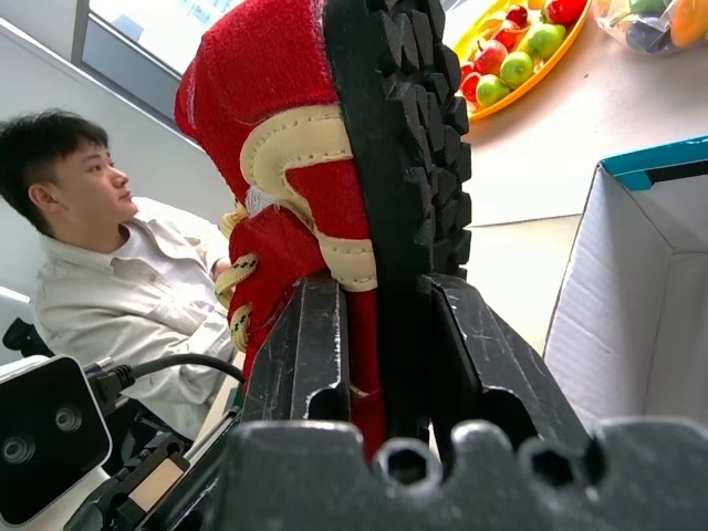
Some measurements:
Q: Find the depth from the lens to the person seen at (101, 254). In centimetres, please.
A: ~85.4cm
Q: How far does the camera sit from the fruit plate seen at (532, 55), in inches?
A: ~15.9in
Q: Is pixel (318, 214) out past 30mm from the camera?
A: yes
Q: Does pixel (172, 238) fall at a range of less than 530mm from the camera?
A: no
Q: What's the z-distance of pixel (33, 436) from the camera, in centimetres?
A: ~13.4cm
